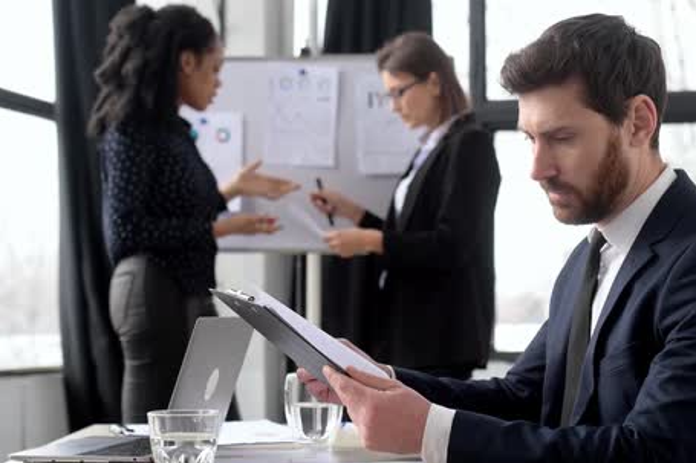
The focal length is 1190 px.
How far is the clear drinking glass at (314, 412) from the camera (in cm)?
172.4
